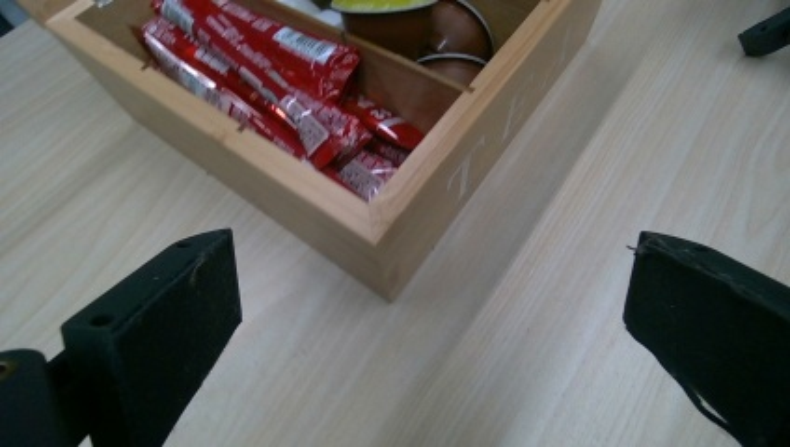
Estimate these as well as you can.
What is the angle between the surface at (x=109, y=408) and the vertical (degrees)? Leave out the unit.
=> 48
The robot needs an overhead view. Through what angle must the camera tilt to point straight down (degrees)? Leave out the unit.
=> 27
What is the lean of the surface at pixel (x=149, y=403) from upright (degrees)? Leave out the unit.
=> 2
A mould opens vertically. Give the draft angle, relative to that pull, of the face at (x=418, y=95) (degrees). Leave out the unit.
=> 1
